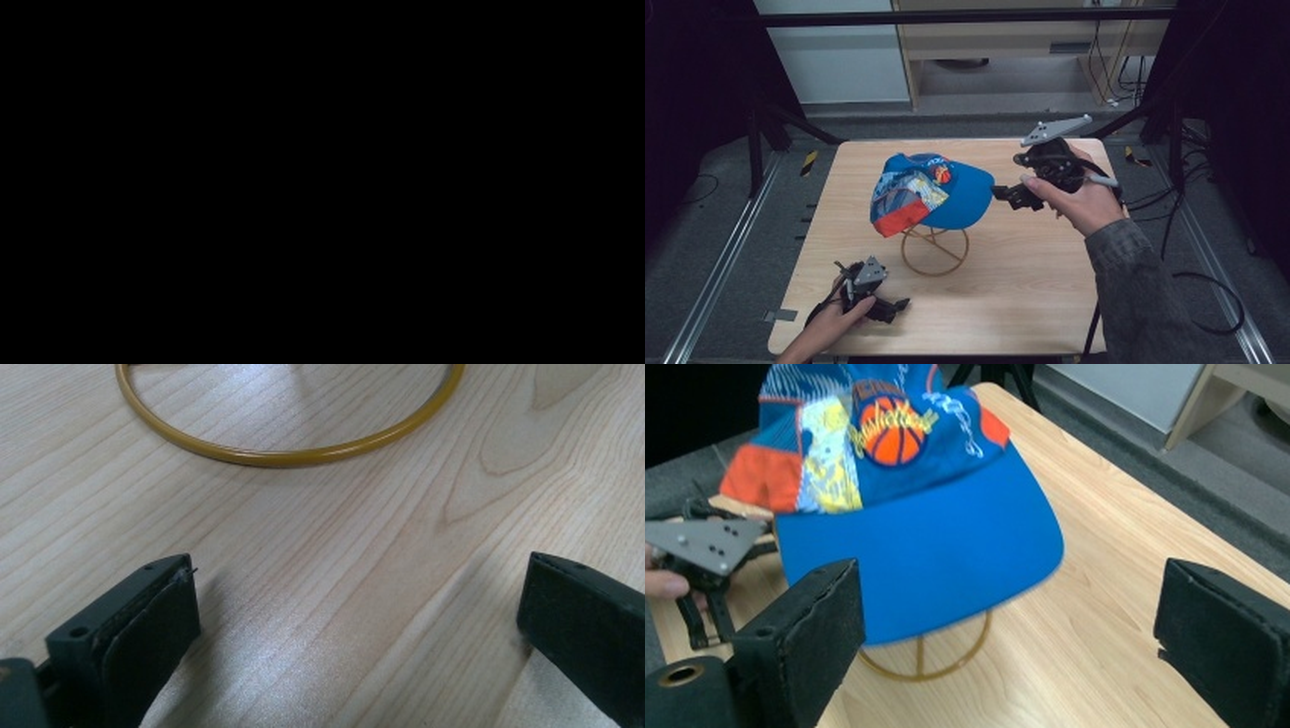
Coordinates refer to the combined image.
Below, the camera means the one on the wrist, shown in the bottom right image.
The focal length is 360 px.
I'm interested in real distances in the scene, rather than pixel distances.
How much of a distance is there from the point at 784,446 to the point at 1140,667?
36.5 cm

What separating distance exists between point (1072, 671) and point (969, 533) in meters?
0.251

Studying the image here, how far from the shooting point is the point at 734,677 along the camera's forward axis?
6.1 centimetres

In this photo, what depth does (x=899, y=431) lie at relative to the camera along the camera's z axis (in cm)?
17.5

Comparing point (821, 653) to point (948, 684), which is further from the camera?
point (948, 684)

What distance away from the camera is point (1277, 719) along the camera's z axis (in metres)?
0.060

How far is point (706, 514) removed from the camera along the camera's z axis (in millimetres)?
329

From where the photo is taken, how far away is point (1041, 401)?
170.1 centimetres

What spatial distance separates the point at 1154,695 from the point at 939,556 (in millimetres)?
299

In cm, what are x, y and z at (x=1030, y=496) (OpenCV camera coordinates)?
(3.5, -2.7, 20.1)

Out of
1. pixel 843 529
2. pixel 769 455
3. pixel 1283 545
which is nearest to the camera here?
pixel 843 529

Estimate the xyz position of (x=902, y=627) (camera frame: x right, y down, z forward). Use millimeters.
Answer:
(-26, 33, 148)

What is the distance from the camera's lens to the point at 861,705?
34.5 centimetres

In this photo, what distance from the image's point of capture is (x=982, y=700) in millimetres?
345

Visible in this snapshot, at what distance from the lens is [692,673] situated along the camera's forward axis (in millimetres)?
60

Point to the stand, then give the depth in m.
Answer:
(917, 667), 0.364 m

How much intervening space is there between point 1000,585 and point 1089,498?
38.6 centimetres

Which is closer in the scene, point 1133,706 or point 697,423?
point 1133,706
